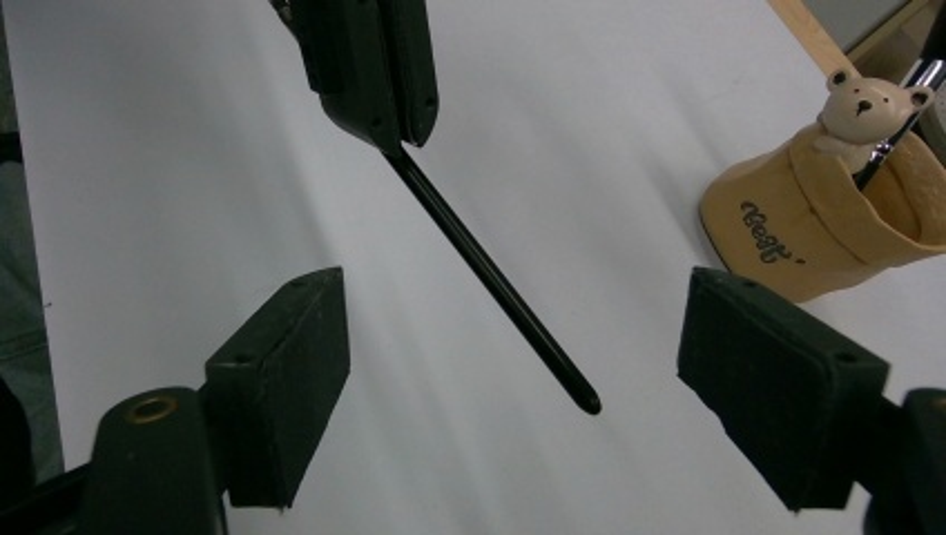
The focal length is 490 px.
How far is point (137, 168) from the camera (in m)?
0.198
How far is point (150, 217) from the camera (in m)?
0.191
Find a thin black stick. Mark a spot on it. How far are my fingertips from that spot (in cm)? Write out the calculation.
Where the fingertips would meet: at (510, 295), depth ≈ 11.2 cm
Thin black stick: at (578, 388), depth ≈ 11.6 cm
Ahead = object depth - fingertip depth = 11.6 - 11.2 = 0.4 cm
Right of the fingertips ≈ 1.7 cm
Down from the fingertips ≈ 2.3 cm
Distance = √(ahead² + right² + down²) = √(0.4² + 1.7² + 2.3²) = 2.9 cm
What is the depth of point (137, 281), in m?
0.180
